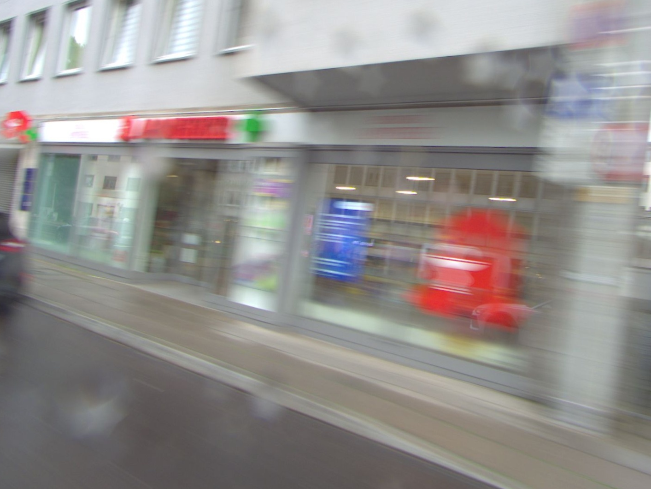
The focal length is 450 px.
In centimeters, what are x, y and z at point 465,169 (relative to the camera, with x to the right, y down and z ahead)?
(180, -93, 571)

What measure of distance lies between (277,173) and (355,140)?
1.43 meters

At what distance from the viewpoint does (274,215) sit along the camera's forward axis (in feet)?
24.4

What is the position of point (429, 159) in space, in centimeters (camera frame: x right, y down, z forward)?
(140, -109, 601)

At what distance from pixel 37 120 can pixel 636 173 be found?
45.4ft

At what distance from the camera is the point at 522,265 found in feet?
35.9

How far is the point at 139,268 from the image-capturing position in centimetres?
1048

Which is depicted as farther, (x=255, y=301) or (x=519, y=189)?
(x=519, y=189)

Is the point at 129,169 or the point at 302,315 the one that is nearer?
the point at 302,315

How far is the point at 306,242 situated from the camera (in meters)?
7.31

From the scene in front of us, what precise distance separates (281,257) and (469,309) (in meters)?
2.96

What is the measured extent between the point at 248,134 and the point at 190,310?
10.0ft

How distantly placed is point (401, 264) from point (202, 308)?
3.92m

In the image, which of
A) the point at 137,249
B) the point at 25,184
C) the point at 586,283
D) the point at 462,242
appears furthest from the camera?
the point at 25,184

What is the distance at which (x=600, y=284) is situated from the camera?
4304 millimetres

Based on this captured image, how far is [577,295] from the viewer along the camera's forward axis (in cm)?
443

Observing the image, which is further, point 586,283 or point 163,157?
point 163,157

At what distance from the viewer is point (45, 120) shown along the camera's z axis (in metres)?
12.5

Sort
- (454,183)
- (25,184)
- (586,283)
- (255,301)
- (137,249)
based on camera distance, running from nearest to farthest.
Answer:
(586,283) < (255,301) < (454,183) < (137,249) < (25,184)

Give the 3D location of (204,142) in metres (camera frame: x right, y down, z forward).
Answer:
(-2.23, -1.81, 8.68)

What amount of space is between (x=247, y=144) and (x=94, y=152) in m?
5.11

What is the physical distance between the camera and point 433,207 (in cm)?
1233

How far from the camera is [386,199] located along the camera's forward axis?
13285mm
